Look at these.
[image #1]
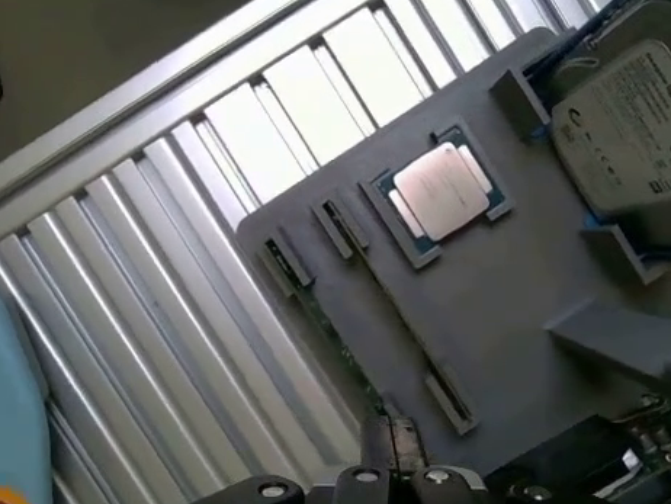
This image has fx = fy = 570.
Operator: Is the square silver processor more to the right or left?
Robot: right
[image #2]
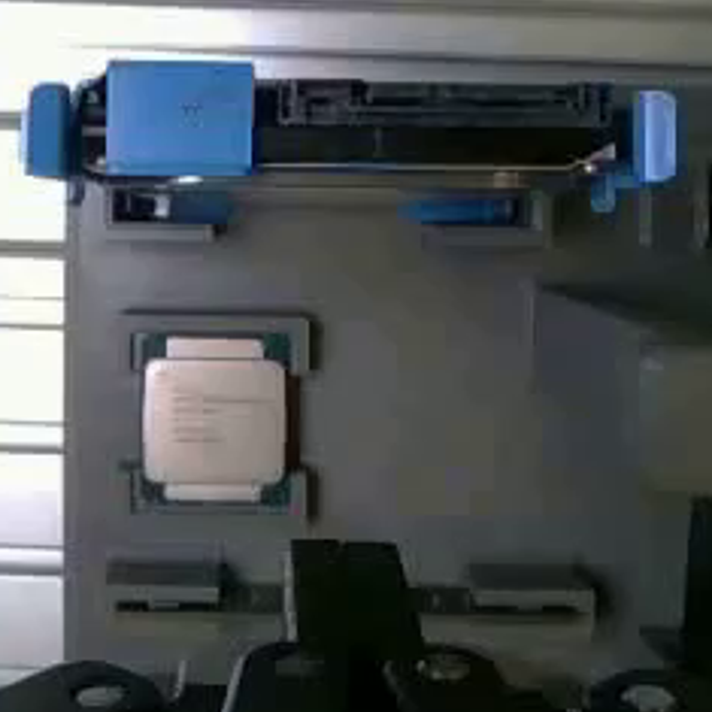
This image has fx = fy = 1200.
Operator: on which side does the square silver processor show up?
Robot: left
